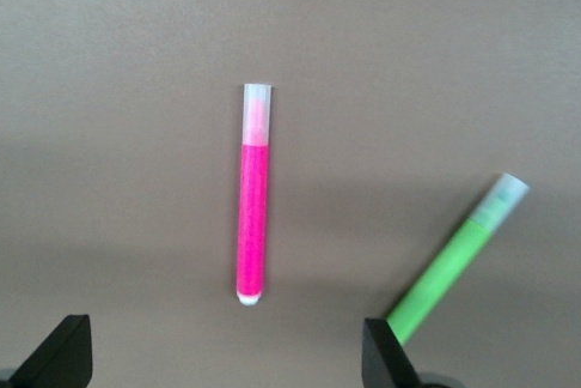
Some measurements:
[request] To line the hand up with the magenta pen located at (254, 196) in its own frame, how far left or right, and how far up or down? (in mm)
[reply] 7 to the right and 25 up
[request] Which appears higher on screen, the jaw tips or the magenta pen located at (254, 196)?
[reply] the magenta pen located at (254, 196)
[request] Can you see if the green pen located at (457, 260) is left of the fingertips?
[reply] no
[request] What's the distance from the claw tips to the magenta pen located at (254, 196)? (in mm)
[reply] 118
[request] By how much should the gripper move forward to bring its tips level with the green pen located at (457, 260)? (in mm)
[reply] 111
